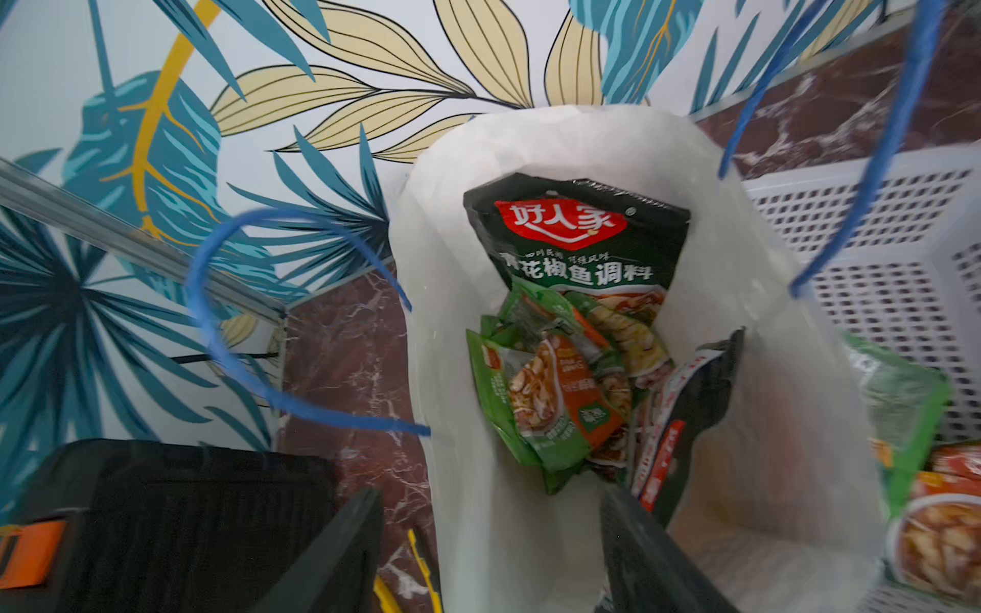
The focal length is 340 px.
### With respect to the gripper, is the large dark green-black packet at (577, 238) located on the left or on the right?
Right

